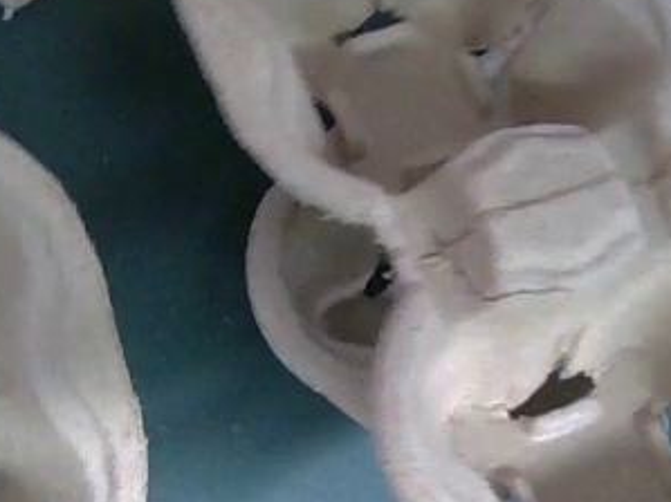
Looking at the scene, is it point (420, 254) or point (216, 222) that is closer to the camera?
point (420, 254)

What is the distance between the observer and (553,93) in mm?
220

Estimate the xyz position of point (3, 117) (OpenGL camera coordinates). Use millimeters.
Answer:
(-81, 32, -221)

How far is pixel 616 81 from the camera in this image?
20.3 cm

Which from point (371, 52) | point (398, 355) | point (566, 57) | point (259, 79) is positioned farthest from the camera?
point (371, 52)

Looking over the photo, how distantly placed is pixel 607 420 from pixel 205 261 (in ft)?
0.365

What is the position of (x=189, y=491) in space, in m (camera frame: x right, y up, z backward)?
(-0.039, -0.064, -0.230)

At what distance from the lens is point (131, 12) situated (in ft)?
0.782

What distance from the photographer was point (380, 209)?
0.172 m

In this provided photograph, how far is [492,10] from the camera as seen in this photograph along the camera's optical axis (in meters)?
0.229

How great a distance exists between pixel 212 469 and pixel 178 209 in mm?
70

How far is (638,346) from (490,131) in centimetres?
6.9

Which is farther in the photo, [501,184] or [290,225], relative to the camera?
[290,225]

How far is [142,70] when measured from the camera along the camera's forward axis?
0.780ft

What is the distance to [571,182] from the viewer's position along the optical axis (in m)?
0.178

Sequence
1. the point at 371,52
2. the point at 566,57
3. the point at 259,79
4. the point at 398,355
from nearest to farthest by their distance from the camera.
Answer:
the point at 398,355, the point at 259,79, the point at 566,57, the point at 371,52

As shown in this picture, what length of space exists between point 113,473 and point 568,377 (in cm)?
10.1

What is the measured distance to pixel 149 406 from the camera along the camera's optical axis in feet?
0.748

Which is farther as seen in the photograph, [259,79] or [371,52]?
[371,52]

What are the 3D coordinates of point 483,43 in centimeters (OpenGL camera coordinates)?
(3.8, 5.2, -23.4)

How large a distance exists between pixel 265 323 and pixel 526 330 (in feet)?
0.186

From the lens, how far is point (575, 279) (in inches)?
6.88

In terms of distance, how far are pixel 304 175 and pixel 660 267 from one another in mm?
76
